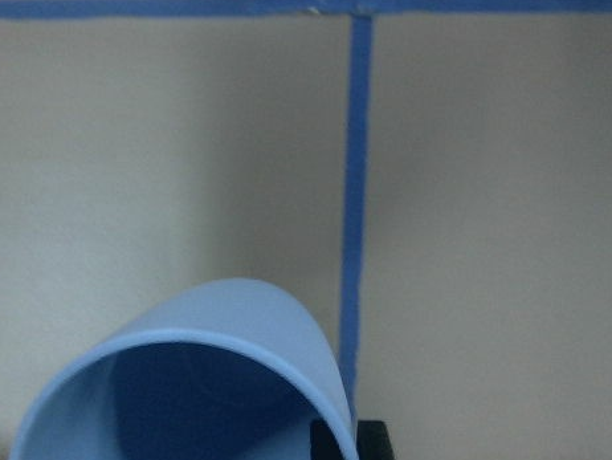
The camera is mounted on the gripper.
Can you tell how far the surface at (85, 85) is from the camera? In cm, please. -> 28.1
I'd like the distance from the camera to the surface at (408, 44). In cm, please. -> 27.6
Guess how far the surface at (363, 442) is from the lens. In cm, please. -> 15.3
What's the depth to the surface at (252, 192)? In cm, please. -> 29.2
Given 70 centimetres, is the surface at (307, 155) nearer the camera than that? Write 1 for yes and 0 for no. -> 1
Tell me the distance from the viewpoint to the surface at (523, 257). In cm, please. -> 29.8
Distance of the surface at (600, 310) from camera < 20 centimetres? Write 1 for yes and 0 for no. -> 0
